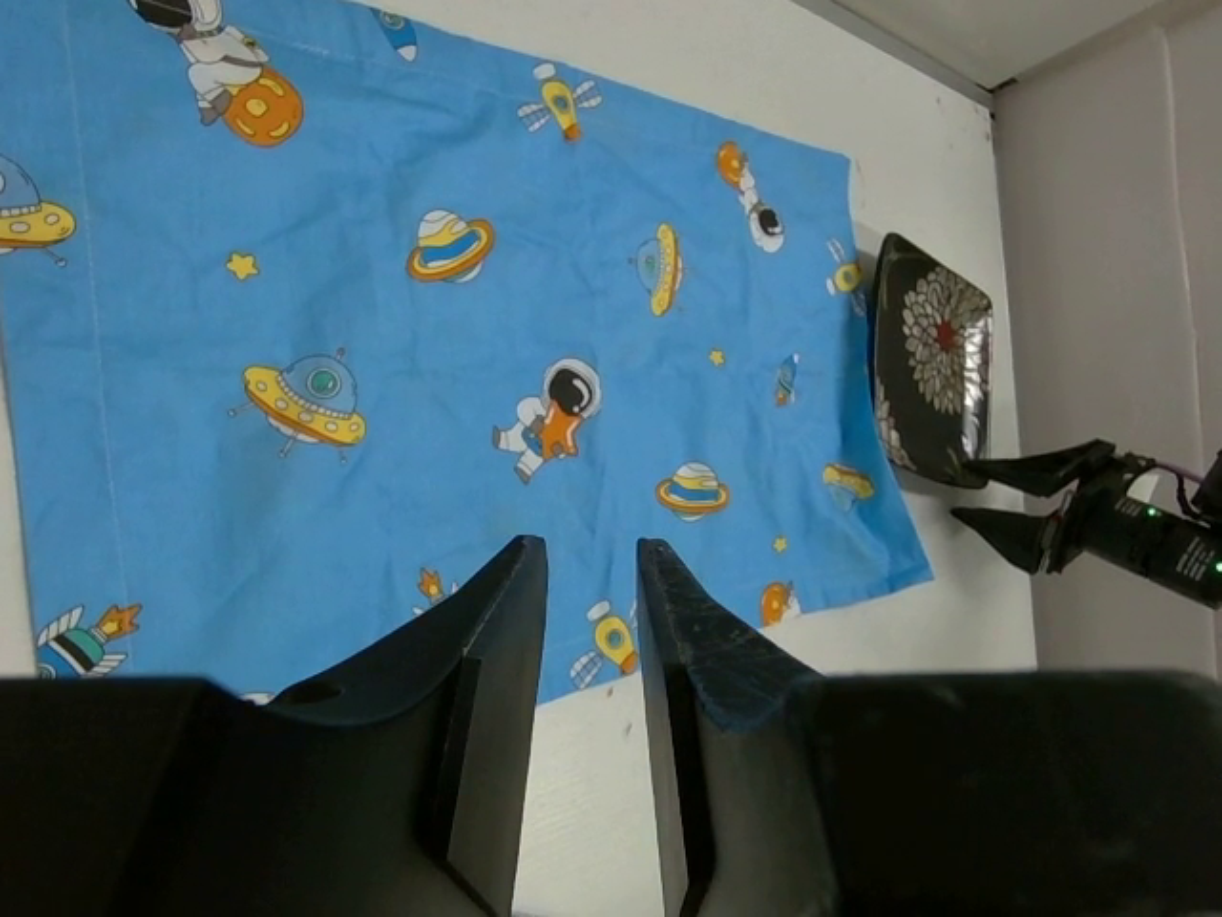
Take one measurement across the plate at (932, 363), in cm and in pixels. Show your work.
Actual size ≈ 19.3 cm
Opposite edges: (926, 479), (932, 259)
Size in pixels = √((932 − 926)² + (479 − 259)²) = 220 px
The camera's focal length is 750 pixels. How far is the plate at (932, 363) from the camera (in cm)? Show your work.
Depth = focal length × actual size / size in pixels = 750 × 19.3 / 220 = 65.8 cm
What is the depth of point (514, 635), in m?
0.114
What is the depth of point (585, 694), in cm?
42.1
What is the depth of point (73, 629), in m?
0.277
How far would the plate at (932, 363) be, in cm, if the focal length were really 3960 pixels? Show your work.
Depth = focal length × actual size / size in pixels = 3960 × 19.3 / 220 = 347.4 cm
